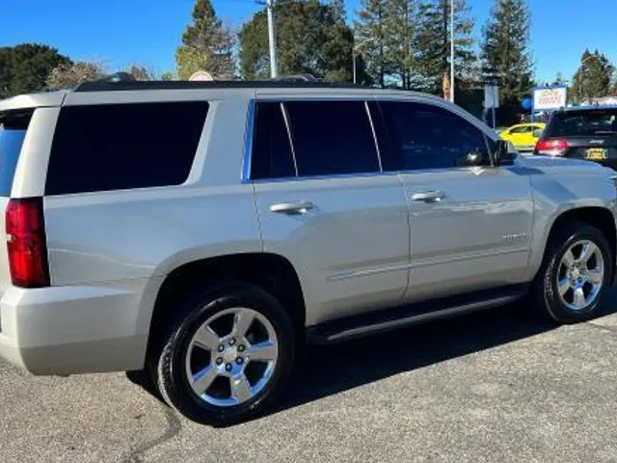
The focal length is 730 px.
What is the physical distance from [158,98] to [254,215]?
0.81 meters

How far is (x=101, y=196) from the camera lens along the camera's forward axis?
12.1 feet

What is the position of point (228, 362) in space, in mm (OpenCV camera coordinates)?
(-446, 733, 4120)

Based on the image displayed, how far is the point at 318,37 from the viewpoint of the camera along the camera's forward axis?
69.9m

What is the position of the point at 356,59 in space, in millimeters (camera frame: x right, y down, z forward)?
(4677, -16859, 71942)

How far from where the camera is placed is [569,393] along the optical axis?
14.4ft

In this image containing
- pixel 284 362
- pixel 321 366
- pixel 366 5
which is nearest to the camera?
pixel 284 362

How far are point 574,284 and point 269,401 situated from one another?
280cm

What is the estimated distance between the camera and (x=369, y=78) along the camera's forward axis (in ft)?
251

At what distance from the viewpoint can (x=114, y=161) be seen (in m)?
3.80

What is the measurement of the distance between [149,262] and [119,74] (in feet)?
4.26

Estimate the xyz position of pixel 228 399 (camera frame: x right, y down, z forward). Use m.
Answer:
(-0.45, 0.94, 4.12)

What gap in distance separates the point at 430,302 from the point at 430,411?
0.95 meters

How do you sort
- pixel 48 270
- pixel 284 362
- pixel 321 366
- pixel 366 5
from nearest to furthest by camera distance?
pixel 48 270 → pixel 284 362 → pixel 321 366 → pixel 366 5

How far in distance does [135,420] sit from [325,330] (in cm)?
122

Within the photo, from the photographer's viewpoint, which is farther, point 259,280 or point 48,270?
point 259,280

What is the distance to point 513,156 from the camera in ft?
17.2

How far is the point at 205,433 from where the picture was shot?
4010 millimetres

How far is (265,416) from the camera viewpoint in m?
4.22

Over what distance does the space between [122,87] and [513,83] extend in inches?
3157

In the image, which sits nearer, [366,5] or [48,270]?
[48,270]

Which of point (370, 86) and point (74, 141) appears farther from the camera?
point (370, 86)

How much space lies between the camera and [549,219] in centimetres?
539
